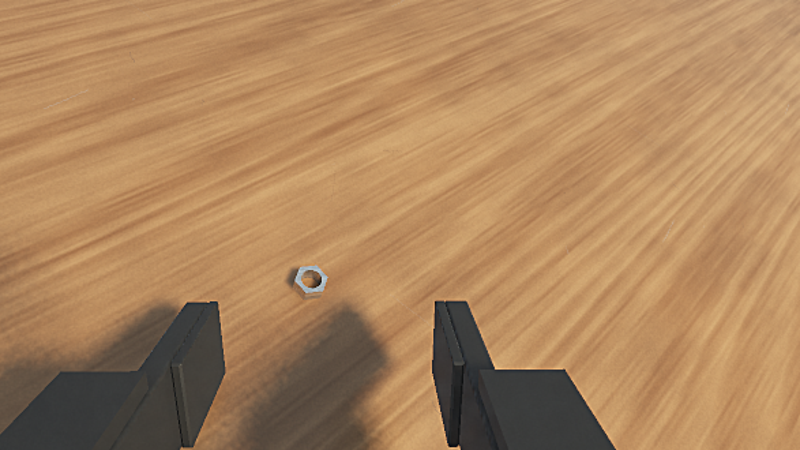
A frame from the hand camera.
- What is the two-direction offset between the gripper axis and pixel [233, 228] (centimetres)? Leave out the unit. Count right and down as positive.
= -3.5, -1.5
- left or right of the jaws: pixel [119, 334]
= left
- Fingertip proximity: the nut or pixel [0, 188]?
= nut
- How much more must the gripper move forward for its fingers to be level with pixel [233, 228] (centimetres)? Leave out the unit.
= 4.8
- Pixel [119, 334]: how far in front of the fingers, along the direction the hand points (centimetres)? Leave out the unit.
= 0.9
